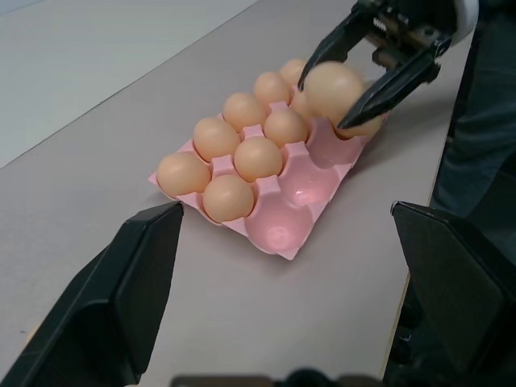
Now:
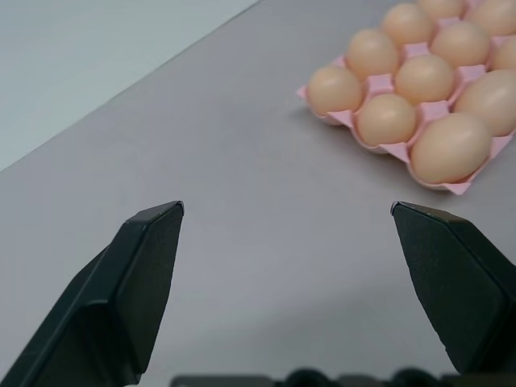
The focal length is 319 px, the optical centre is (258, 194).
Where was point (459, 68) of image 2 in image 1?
[286, 146]
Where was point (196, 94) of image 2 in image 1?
[51, 187]
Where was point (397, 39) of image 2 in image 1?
[235, 124]
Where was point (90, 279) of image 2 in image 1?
on the gripper
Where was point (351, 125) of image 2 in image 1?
[198, 206]
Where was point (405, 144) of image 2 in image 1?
[245, 219]
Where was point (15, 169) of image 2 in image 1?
out of view
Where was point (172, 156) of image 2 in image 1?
[21, 258]
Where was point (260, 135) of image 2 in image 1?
[118, 223]
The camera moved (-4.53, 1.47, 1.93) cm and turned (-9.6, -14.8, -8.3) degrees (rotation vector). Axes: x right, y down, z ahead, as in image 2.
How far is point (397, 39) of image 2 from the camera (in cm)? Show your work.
Same point in image 1: (235, 124)
Lens distortion: small
Without the rotation = (235, 124) rotated by (9.6, 14.8, 8.3) degrees = (334, 67)
Parallax in x = 334 - 397 = -63 px
Pixels from centre = 334 - 258 = 76 px
Depth = (focal length * move right - pixels from centre * move ahead) / parallax = (319 * (-4.53) - 76 * 1.93) / (-63) = (-1445.07 - 146.68) / (-63) = -1591.75 / (-63) = 25.3 cm
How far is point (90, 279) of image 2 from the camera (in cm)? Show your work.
Same point in image 1: it moves with the camera, so can't triangulate
Depth by eye: about 6.2 cm
